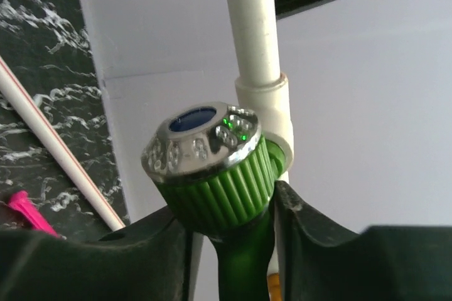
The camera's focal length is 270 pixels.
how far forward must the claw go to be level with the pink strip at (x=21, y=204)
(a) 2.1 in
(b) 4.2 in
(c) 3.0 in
(b)
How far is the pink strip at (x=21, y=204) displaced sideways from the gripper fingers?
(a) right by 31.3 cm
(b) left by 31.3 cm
(b)
